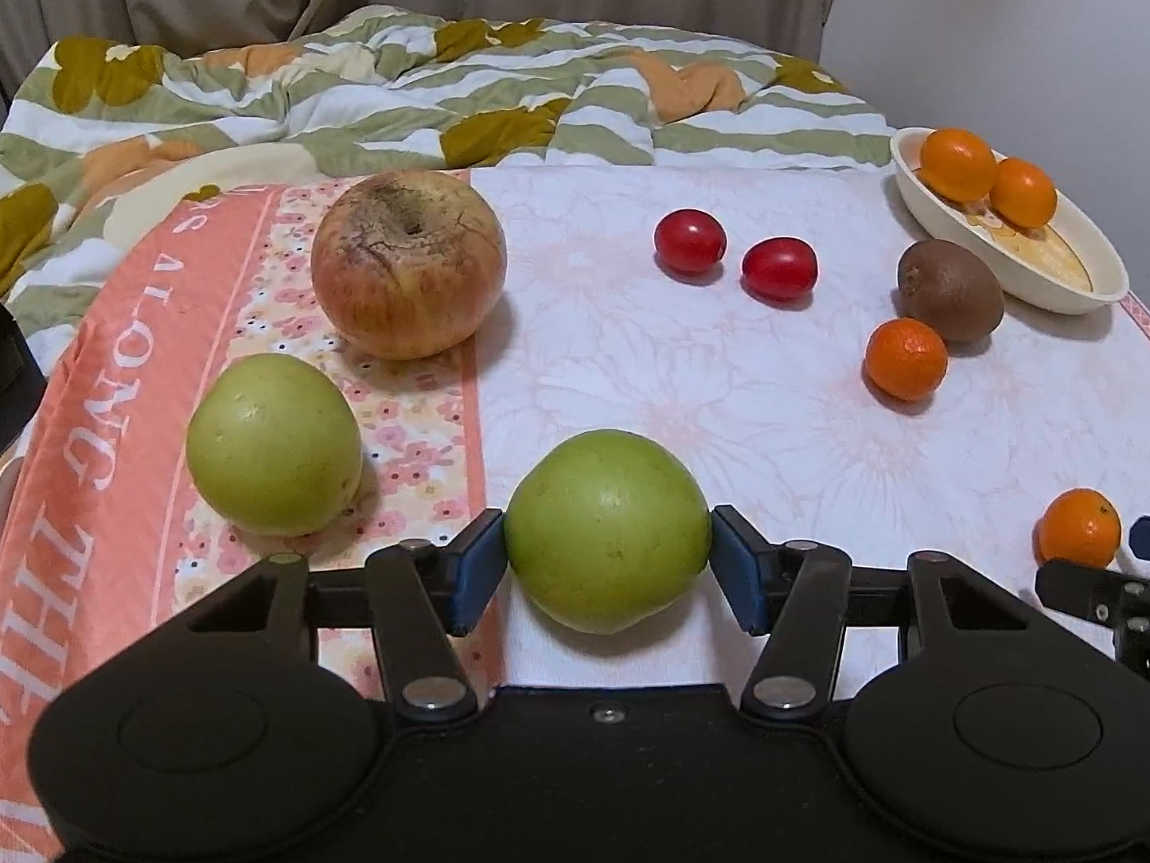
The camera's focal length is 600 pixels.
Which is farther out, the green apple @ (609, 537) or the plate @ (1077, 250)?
the plate
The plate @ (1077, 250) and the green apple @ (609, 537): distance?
0.442 m
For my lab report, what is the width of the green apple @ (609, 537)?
0.049 m
